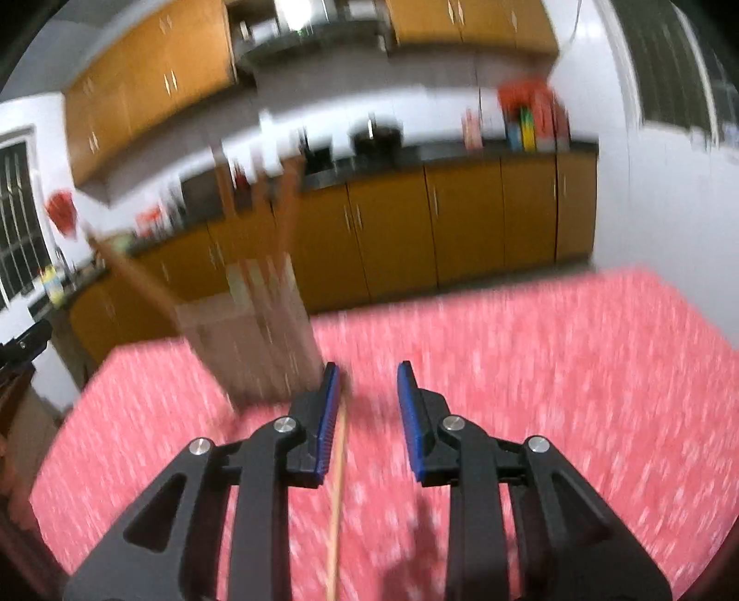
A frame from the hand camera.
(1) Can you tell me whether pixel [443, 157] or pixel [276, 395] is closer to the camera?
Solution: pixel [276, 395]
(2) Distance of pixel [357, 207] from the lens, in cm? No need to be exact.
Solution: 130 cm
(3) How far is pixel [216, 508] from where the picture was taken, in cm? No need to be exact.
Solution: 5 cm
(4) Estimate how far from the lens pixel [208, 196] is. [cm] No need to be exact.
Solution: 165 cm
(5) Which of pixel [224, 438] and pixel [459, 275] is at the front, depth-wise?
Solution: pixel [224, 438]
